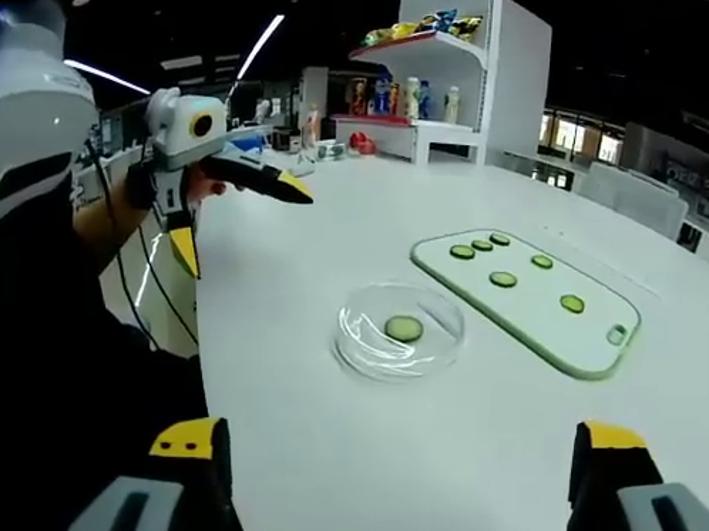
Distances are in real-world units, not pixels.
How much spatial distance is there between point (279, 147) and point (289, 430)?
1.468 meters

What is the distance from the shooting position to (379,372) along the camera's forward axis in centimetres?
21.5

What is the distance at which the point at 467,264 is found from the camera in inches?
13.88

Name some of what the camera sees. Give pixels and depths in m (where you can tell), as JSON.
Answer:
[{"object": "pale green cutting board", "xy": [528, 298], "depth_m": 0.286}, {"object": "clear petri dish", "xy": [400, 332]}]

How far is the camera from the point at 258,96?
5.593 meters

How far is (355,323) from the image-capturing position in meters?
0.266

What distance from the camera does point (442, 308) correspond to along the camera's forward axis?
0.283 m

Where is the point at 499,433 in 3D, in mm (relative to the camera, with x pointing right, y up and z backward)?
(93, -111, -158)

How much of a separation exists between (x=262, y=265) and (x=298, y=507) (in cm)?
28.6

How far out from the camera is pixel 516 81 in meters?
2.313

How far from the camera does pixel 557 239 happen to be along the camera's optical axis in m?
0.459

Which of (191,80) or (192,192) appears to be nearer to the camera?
(192,192)

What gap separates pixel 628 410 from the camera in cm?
14.5

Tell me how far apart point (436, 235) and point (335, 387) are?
0.314m

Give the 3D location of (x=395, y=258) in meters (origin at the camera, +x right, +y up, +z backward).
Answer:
(0.051, 0.009, -0.378)

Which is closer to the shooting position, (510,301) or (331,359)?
(331,359)

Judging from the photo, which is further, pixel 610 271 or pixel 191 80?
pixel 191 80

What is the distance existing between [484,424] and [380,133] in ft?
3.972
